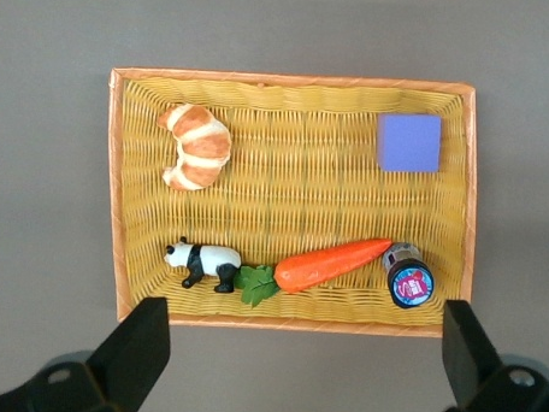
In the left-right direction, the basket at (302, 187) is displaced from the claw by 2.9 cm left.
Lining my fingers up with the carrot takes a sideways move of 2.8 cm left.
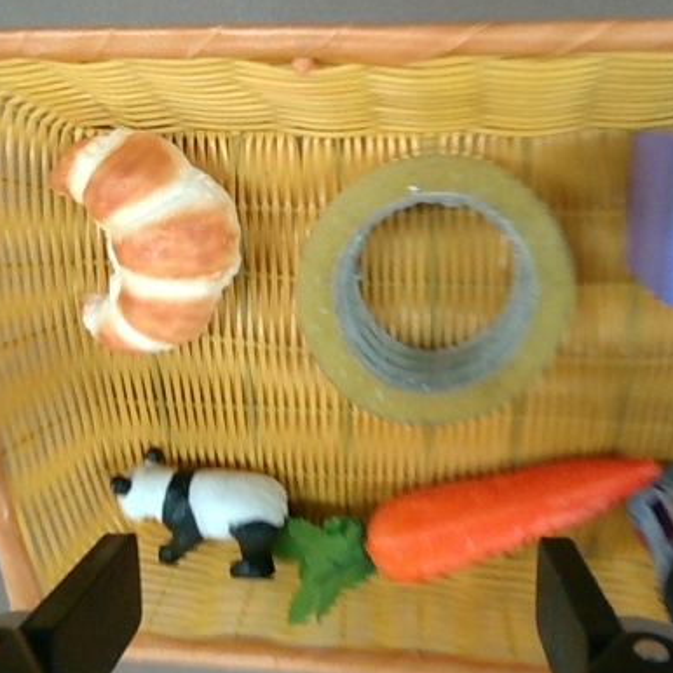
In the left-right direction, the tape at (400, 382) is displaced from the claw by 1.8 cm right.
Lining my fingers up with the carrot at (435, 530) takes a sideways move of 3.6 cm right.
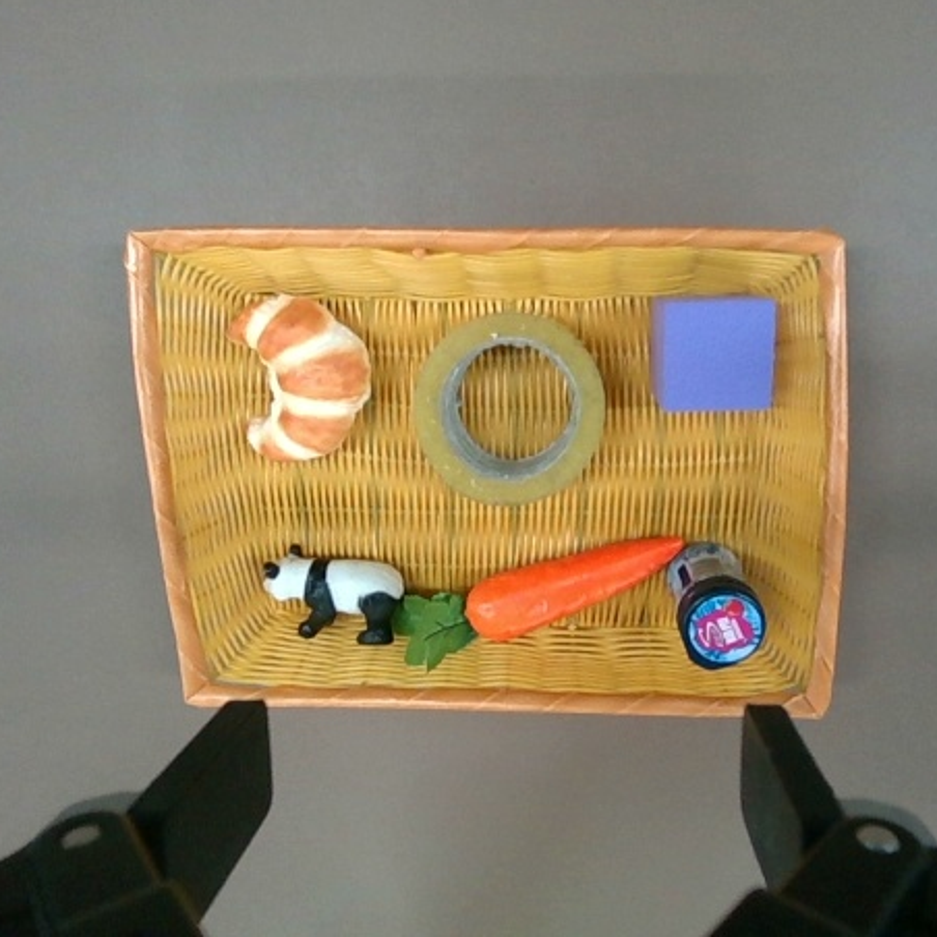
In the left-right direction, the tape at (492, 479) is displaced from the claw by 2.7 cm left.
Lining my fingers up with the basket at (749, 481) takes a sideways move of 13.2 cm right.
